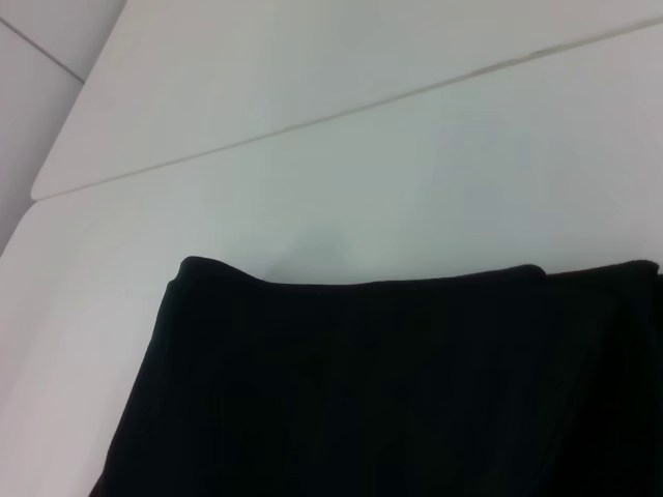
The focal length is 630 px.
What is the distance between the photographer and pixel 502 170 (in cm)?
29.9

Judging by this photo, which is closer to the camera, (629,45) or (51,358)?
(629,45)

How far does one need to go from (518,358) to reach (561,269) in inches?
1.65

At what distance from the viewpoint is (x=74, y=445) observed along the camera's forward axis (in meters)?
0.41

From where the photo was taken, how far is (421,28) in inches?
15.57

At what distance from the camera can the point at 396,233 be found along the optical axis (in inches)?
12.68

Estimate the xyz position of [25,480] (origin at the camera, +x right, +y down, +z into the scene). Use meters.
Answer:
(-0.208, 0.154, 0.421)

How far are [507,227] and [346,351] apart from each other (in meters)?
0.09

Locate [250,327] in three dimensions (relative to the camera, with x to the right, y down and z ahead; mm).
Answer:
(-46, 41, 331)

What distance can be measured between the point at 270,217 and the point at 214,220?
5.8 centimetres

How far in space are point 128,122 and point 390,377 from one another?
451 millimetres

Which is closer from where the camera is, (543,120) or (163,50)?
(543,120)

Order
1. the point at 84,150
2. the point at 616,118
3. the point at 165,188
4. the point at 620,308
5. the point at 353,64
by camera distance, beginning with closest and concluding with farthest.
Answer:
1. the point at 620,308
2. the point at 616,118
3. the point at 353,64
4. the point at 165,188
5. the point at 84,150

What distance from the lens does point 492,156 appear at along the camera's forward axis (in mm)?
308

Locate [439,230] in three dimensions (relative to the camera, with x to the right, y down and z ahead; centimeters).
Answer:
(5.0, -1.0, 30.5)

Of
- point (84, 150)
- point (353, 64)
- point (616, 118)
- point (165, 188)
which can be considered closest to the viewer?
point (616, 118)

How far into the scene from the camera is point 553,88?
1.001 feet

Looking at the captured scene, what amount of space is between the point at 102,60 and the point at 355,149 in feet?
1.69

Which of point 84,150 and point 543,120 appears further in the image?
point 84,150

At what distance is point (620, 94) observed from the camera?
0.28 metres

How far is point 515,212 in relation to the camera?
283 mm

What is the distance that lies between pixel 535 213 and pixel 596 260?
3.7cm

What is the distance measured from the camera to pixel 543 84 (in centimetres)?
31.0
